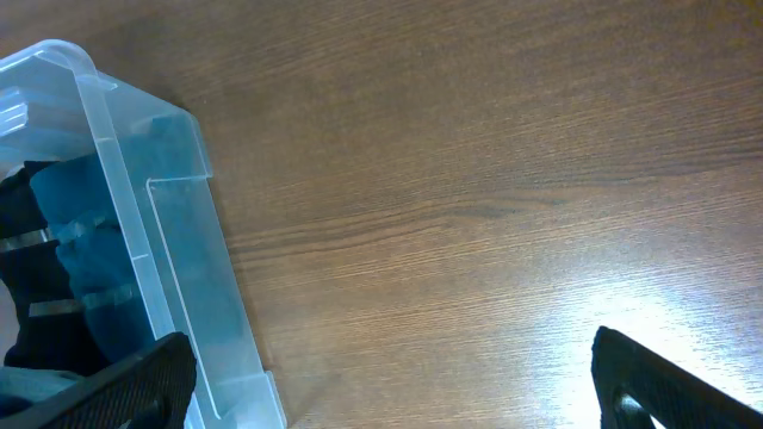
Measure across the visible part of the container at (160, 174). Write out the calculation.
Physical size ≈ 33.7 cm
Opposite edges: (24, 50), (273, 382)
Size in pixels = √((273 − 24)² + (382 − 50)²) = 415 px
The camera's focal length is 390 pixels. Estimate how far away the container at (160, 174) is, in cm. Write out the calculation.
Depth = focal length × physical size / size in pixels = 390 × 33.7 / 415 = 31.7 cm
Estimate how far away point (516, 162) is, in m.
0.34
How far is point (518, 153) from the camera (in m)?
0.34
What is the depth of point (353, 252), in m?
0.37
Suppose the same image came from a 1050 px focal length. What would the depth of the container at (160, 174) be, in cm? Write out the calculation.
Depth = focal length × physical size / size in pixels = 1050 × 33.7 / 415 = 85.3 cm
